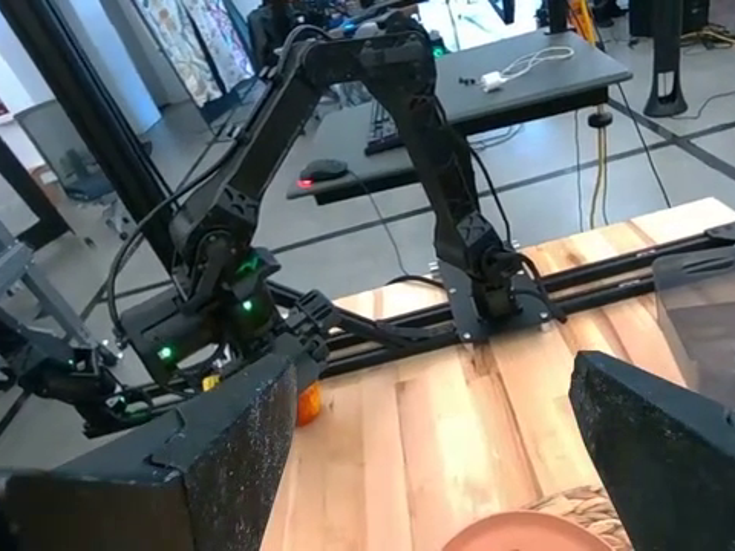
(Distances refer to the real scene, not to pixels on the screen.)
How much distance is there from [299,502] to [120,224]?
3.91m

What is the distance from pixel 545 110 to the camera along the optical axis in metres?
1.03

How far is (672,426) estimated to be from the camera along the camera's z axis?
73mm

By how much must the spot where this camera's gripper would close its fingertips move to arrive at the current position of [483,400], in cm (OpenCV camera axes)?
(12.7, 13.4, 49.4)

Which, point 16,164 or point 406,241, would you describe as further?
point 16,164

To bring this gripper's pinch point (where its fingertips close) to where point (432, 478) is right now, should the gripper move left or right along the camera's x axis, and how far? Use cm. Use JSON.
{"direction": "right", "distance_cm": 5.6}

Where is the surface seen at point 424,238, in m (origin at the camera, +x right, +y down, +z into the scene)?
(0.305, -0.197, 2.610)

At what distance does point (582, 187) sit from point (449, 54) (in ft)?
4.71

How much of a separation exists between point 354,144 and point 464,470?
3.089 feet

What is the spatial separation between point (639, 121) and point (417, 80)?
10.233ft

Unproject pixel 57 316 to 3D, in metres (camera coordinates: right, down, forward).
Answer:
(-1.619, 0.213, 2.662)

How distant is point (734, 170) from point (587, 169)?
2.299ft

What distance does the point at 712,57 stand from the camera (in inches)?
139.59

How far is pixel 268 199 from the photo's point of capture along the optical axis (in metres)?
3.73

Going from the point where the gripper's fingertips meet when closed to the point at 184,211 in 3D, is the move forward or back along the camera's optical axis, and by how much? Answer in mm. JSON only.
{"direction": "forward", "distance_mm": 357}

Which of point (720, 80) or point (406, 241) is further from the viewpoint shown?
point (720, 80)

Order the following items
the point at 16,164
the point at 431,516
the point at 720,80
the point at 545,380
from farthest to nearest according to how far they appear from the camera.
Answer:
1. the point at 16,164
2. the point at 720,80
3. the point at 545,380
4. the point at 431,516

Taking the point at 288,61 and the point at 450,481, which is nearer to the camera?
the point at 288,61

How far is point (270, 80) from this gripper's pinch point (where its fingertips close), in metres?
0.40

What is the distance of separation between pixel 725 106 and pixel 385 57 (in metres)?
3.33

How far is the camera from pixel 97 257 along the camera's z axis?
378.9cm

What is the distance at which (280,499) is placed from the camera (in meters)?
0.58

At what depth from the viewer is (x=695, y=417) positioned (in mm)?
71

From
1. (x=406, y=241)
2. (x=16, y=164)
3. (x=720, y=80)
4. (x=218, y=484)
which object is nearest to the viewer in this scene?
(x=218, y=484)

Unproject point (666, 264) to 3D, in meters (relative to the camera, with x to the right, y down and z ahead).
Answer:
(0.388, -0.015, 0.622)

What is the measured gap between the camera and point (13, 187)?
3834 millimetres

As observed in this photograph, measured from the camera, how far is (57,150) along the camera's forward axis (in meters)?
3.68
